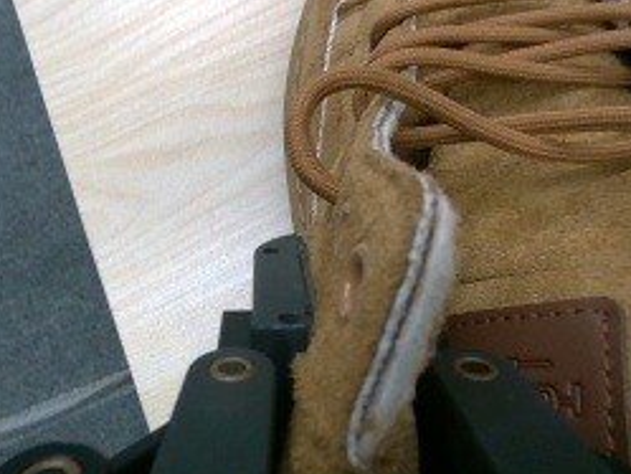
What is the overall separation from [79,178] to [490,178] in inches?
6.45

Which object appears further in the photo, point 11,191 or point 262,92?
point 11,191

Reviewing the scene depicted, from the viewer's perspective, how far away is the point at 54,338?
884 millimetres

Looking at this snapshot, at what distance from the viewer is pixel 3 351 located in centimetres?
88.5

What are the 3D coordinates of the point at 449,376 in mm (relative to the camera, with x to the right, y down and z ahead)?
(17, 18, 73)

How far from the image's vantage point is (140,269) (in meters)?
0.21

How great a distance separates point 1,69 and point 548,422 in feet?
3.97

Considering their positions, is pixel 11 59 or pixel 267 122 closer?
pixel 267 122

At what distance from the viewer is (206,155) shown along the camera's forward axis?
0.22 meters

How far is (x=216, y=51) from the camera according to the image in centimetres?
23.5

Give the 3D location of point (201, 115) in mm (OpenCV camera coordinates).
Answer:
(-48, -51, 227)

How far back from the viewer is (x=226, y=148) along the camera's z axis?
0.22 metres

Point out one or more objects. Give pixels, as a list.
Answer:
- brown leather tongue label (553,356)
- brown laces (503,69)

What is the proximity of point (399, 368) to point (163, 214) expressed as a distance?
0.561ft

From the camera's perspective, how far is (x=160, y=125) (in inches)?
8.95

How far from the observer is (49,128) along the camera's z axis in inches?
38.76

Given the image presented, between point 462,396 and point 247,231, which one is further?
point 247,231
